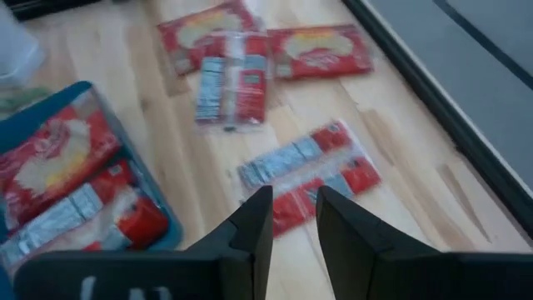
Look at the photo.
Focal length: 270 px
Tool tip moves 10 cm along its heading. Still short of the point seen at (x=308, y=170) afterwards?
Yes.
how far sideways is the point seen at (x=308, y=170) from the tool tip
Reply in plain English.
3.9 cm right, roughly.
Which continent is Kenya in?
Kenya is in Africa.
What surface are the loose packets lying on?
a light wooden tabletop
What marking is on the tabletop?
wood grain with darker patches
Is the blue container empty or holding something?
holding red packets
